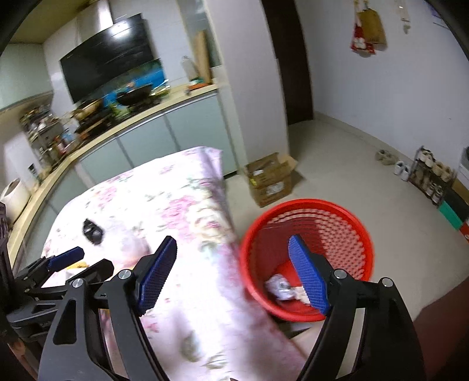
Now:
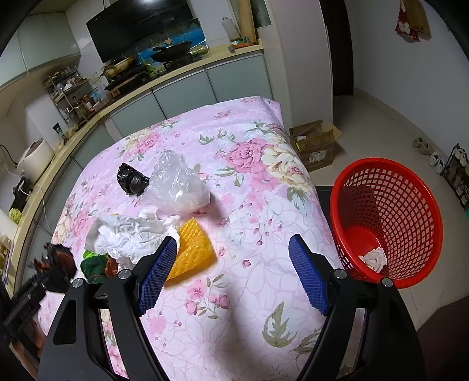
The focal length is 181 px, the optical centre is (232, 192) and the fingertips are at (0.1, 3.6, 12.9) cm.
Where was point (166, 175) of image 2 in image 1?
[112, 235]
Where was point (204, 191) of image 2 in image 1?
[140, 246]
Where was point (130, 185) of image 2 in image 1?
[93, 237]
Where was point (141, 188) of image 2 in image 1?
[100, 240]
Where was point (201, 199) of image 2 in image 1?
[137, 252]
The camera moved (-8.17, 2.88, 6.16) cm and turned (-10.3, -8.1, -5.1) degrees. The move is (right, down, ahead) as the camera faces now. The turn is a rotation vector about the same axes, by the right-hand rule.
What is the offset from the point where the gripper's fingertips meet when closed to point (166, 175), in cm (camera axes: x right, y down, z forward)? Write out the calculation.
Match in image 1: (112, 235)
Lens distortion: too large to triangulate
Depth by eye ~ 20.9 cm
Right of the camera ~ -8.1 cm
Down from the camera ~ -2.0 cm
Offset = (right, down, depth) - fingertips = (-8.1, -2.0, 20.9) - (0.1, 3.6, 12.9) = (-8.2, -5.6, 8.0) cm
Would the fingertips close on that exact spot? no
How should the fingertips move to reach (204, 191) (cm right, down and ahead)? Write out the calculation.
Match in image 1: (140, 246)
Lens distortion: too large to triangulate
Depth by eye ~ 21.6 cm
Right of the camera = (x - centre x) * depth / focal length = (204 - 232) * 21.6 / 181 = -3.3 cm
Down from the camera = (y - centre y) * depth / focal length = (191 - 192) * 21.6 / 181 = -0.1 cm
Offset = (right, down, depth) - fingertips = (-3.3, -0.1, 21.6) - (0.1, 3.6, 12.9) = (-3.4, -3.7, 8.7) cm
Would the fingertips close on that exact spot? no
